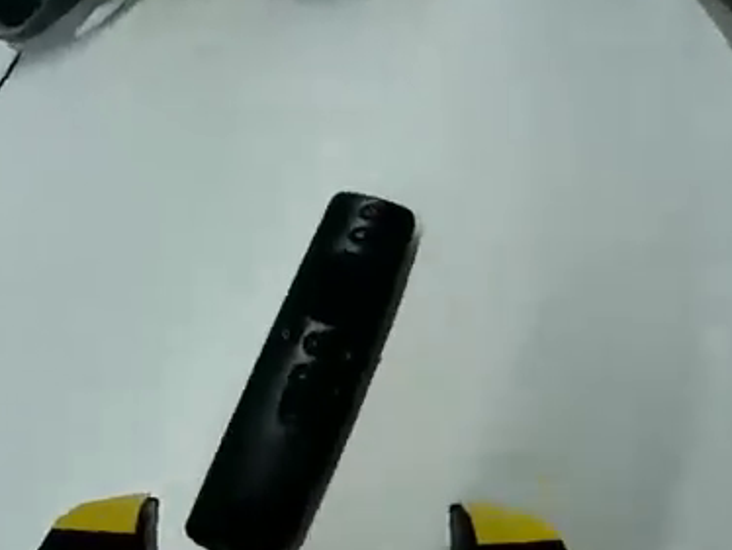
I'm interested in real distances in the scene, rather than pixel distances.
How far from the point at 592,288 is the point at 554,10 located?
0.263 metres

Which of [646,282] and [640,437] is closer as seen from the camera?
[640,437]

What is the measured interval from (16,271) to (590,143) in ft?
1.106

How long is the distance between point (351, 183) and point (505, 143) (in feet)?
0.283

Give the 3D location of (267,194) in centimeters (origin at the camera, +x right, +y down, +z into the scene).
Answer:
(-4.6, -3.8, 18.8)

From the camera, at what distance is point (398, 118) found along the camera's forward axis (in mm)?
209

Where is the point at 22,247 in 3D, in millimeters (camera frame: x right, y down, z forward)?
(-198, -19, 179)

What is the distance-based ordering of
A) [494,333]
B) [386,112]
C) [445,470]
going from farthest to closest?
[386,112], [494,333], [445,470]

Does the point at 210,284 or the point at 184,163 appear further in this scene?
the point at 184,163

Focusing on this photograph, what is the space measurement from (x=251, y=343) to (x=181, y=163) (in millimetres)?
110

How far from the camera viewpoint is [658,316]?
0.163 metres

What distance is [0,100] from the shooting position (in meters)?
0.252

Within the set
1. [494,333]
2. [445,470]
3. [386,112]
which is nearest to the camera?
[445,470]

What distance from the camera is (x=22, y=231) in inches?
7.24

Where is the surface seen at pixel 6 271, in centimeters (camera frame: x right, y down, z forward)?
(-20.7, -0.6, 17.3)

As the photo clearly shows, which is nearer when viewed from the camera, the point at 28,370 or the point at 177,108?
the point at 28,370

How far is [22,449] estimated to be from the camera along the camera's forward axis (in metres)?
0.132

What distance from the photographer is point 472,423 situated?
145 mm

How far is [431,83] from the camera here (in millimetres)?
222

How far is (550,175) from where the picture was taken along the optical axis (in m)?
0.195

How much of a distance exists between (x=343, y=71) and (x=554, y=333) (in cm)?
18.4

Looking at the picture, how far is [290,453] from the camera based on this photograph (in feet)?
0.420

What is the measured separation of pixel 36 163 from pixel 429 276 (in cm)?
26.3
